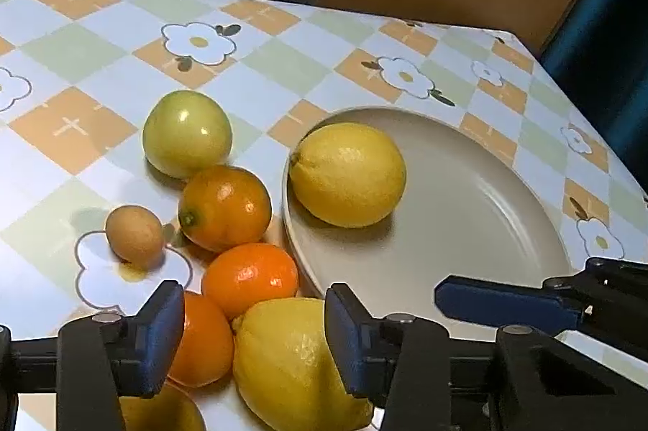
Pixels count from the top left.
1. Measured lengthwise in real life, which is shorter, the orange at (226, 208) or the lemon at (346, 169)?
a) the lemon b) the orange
b)
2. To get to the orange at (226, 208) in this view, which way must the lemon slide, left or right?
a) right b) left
b)
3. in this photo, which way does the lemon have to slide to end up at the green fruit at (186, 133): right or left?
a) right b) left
b)
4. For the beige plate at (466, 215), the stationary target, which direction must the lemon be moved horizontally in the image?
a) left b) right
b)
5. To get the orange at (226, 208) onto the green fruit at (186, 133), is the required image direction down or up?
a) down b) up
b)
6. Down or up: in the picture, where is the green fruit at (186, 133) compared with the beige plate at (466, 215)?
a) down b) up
b)
